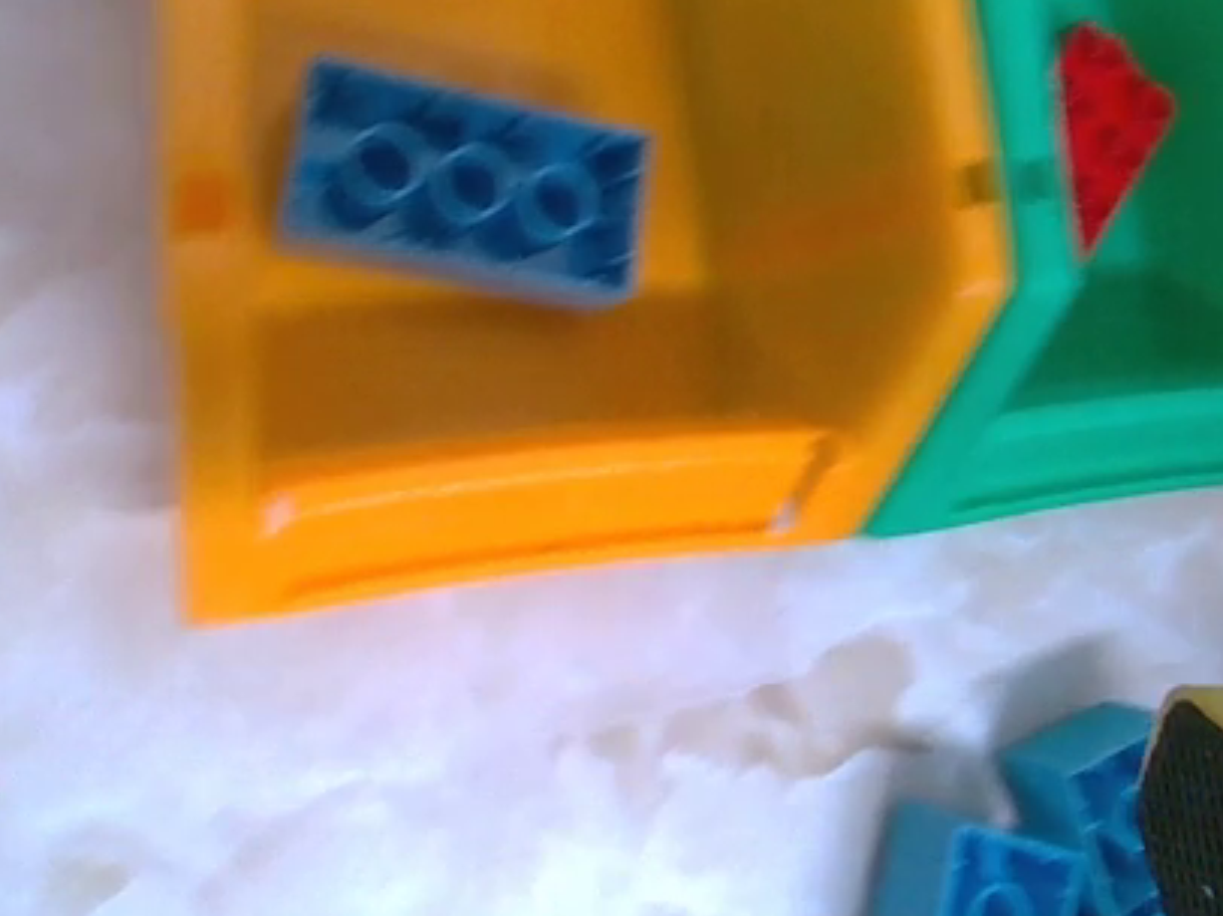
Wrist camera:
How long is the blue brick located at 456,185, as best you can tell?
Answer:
6.3 centimetres
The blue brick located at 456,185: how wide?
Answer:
3.4 centimetres
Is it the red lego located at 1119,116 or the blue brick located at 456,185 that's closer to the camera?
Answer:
the blue brick
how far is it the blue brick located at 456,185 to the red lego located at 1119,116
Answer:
15.6 centimetres
